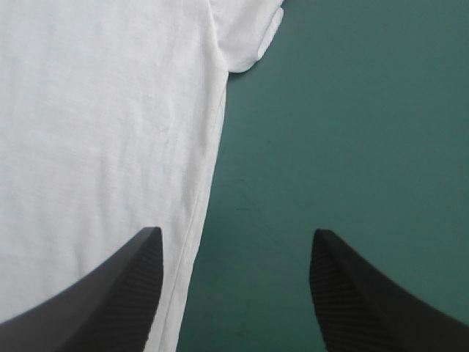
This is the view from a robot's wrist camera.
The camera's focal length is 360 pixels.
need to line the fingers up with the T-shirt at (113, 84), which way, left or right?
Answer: left
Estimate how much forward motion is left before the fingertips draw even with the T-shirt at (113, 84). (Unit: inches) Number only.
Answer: 6.2
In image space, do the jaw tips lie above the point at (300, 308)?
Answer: yes
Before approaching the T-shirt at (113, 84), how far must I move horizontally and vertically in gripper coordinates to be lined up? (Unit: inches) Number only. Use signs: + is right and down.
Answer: -3.4, -1.2
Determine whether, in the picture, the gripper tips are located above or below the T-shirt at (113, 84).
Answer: below
